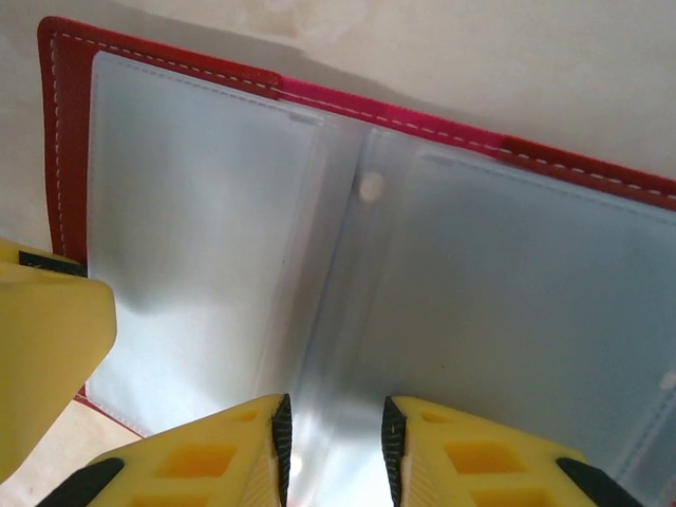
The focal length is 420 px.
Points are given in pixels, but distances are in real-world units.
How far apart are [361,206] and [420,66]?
0.03 meters

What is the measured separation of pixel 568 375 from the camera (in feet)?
0.24

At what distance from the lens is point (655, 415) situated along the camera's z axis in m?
0.07

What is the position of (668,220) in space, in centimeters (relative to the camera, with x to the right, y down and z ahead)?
(5.2, -0.6, 6.5)

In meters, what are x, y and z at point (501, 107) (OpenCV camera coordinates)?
(0.029, -0.027, 0.075)

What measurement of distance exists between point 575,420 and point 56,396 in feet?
0.31

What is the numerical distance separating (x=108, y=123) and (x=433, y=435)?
0.309 feet

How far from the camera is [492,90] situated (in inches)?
2.93

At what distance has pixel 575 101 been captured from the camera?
0.07 metres

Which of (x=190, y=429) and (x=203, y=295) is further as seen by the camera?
(x=203, y=295)

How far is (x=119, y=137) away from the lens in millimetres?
93

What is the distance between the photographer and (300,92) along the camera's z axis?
8.2 cm

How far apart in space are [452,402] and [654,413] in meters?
0.03

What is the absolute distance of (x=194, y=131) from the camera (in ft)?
0.28

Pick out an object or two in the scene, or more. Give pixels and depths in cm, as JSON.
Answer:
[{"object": "card holder", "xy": [349, 275], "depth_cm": 8.3}]

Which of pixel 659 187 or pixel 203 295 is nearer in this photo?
pixel 659 187

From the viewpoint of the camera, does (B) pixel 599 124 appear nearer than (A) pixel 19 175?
Yes

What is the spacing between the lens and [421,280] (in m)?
0.08
